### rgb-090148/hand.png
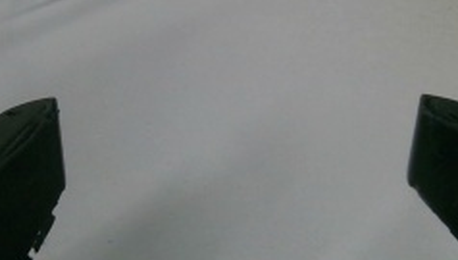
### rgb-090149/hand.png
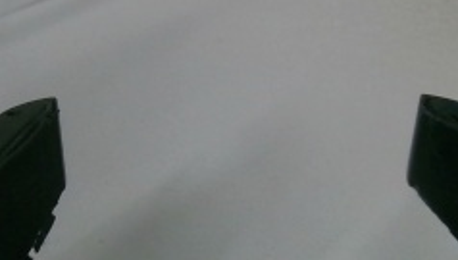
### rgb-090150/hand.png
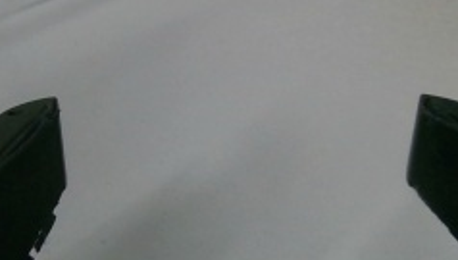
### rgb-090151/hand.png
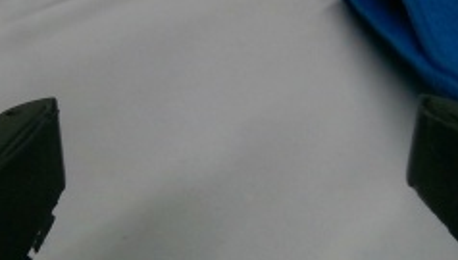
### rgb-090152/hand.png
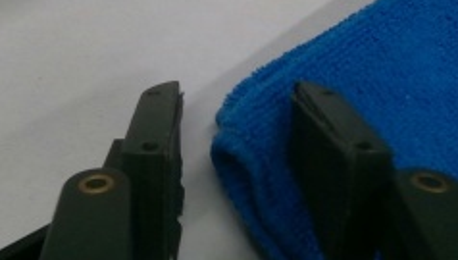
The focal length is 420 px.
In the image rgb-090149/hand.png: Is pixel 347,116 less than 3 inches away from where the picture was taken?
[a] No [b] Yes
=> [a]
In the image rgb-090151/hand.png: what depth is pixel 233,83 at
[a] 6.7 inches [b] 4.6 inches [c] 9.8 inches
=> [a]
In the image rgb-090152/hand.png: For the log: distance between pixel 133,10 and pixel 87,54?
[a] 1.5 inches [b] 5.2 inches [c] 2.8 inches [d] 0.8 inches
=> [d]
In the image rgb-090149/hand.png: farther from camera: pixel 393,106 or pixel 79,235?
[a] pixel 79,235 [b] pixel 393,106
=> [b]
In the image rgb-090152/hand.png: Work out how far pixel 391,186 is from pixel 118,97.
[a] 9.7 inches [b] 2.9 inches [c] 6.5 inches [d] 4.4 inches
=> [b]
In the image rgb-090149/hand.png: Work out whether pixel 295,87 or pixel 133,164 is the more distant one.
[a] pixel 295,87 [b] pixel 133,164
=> [a]
